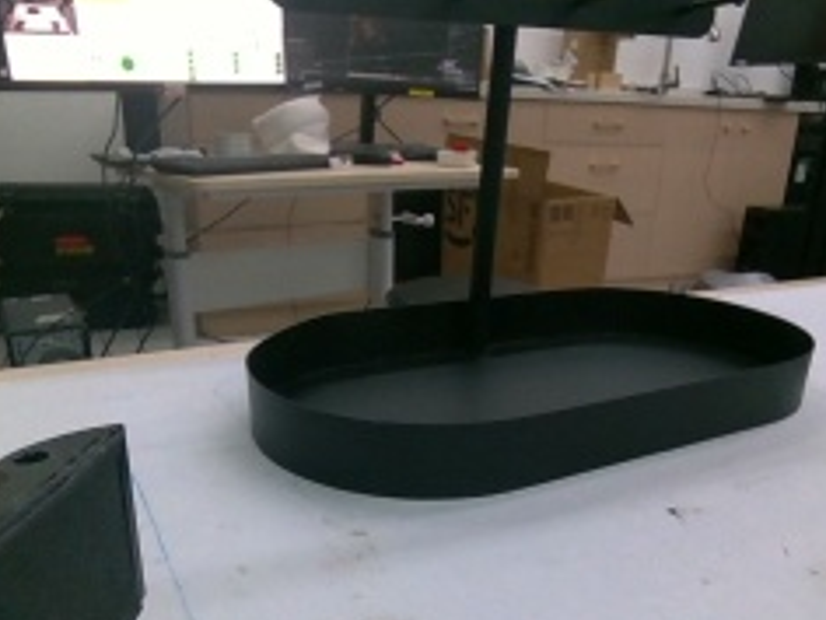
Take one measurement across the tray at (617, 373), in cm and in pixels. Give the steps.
Actual size ≈ 25.3 cm
Opposite edges: (252, 420), (805, 364)
Size in the image = √((805 − 252)² + (420 − 364)²) = 556 px
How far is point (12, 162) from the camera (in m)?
2.754
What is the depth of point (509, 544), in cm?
25.6
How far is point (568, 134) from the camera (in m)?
2.836
